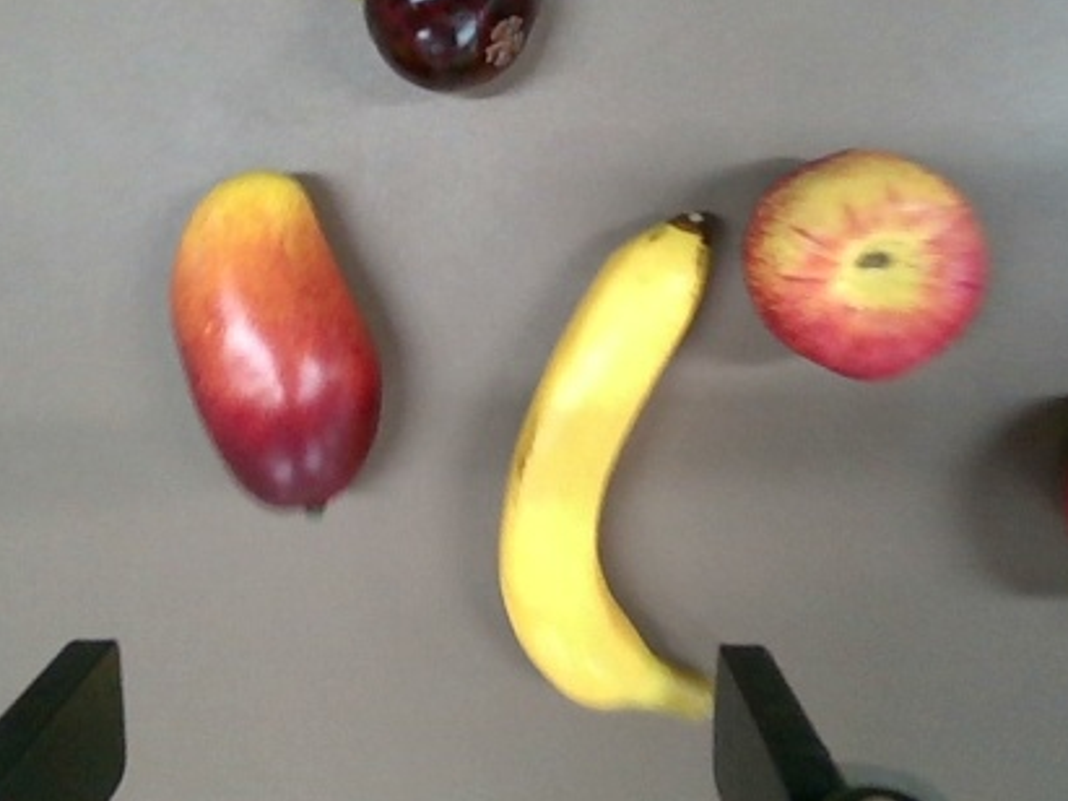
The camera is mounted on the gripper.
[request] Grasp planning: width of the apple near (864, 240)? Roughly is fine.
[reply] 73 mm
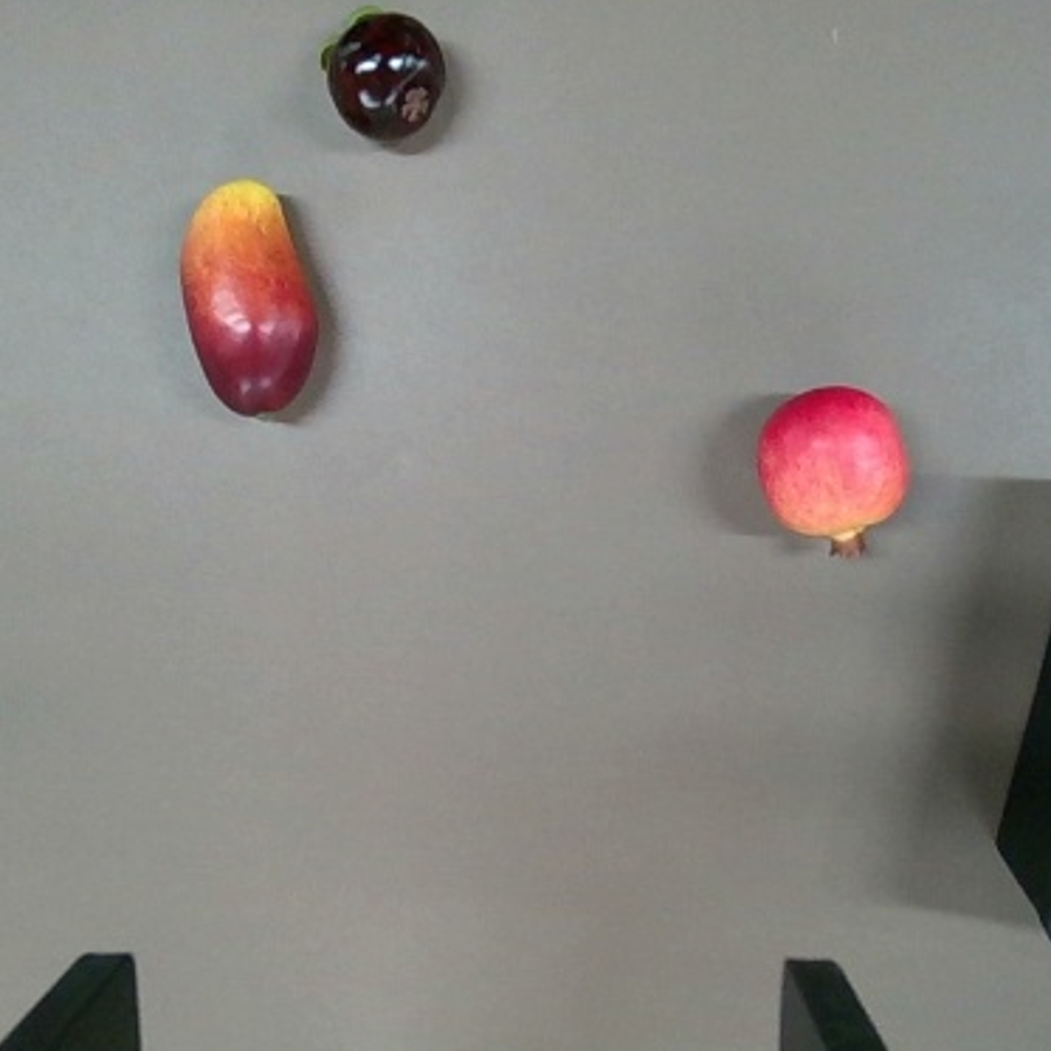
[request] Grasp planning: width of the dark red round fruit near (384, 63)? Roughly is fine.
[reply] 60 mm
